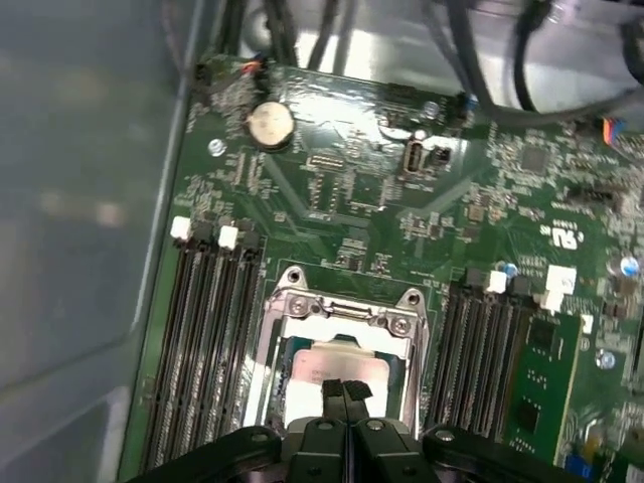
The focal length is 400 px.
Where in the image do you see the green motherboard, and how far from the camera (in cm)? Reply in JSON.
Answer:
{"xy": [342, 201], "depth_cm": 18.5}

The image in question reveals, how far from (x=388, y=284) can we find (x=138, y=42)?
137 millimetres

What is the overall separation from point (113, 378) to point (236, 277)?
66 millimetres

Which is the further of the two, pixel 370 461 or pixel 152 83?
pixel 152 83

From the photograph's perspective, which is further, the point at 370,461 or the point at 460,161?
the point at 460,161

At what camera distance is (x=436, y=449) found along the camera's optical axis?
105 mm

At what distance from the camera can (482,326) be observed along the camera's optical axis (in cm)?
18.0

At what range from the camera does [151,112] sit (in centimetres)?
15.6

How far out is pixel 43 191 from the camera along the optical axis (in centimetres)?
10.6

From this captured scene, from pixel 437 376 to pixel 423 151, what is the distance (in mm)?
101

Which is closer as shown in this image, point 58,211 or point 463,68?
point 58,211

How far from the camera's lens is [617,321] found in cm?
18.3

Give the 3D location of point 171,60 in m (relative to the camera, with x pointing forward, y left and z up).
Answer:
(0.164, 0.061, 0.077)

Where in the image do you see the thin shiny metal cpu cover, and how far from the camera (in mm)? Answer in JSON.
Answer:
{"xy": [338, 367], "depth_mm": 175}

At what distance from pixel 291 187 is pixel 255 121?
0.111 ft

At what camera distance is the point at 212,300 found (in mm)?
182

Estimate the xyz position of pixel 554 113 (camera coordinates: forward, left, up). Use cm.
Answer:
(17.7, -10.6, 6.0)

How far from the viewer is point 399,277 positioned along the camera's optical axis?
7.23 inches

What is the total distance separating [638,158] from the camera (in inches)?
7.28
